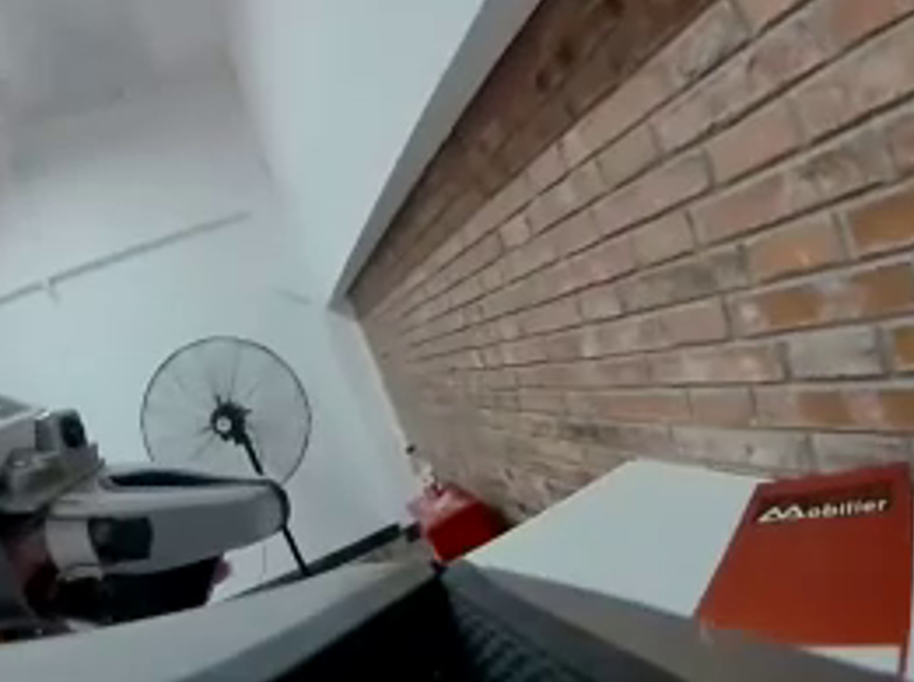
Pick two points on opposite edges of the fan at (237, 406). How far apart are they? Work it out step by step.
Real span ≈ 79.9 cm
Edges: (144, 393), (311, 417)
Apparent span = √((311 − 144)² + (417 − 393)²) = 169 px
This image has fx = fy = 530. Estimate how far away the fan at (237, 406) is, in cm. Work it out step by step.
Distance = focal length × real span ÷ apparent span = 530 × 79.9 ÷ 169 = 250.6 cm
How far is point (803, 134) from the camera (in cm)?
43.3
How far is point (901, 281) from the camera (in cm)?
38.9
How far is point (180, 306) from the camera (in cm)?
280.9
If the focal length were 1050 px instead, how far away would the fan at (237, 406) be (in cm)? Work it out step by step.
Distance = focal length × real span ÷ apparent span = 1050 × 79.9 ÷ 169 = 496.4 cm
